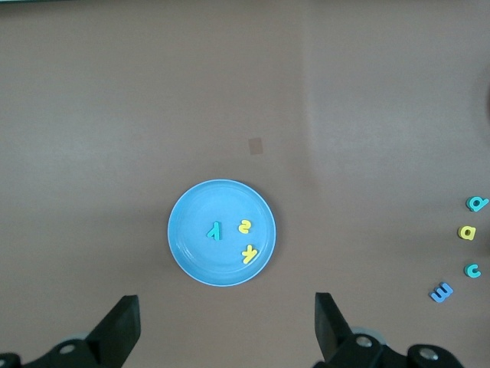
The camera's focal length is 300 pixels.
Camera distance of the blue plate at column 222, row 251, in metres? 0.561 metres.
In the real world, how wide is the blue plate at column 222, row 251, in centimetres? 19.7 centimetres.
